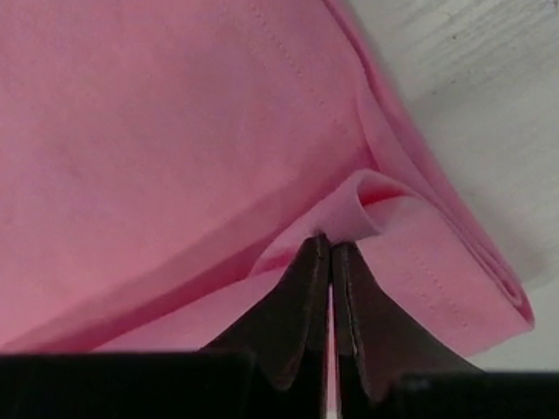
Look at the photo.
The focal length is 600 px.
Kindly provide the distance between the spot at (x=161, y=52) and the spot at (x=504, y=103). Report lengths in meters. 0.093
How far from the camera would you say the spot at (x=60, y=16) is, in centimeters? 15.5
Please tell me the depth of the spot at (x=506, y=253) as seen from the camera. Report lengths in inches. 7.4
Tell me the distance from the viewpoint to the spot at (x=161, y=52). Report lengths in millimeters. 159
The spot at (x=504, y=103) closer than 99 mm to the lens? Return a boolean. false
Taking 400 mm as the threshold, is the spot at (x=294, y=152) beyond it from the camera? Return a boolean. false
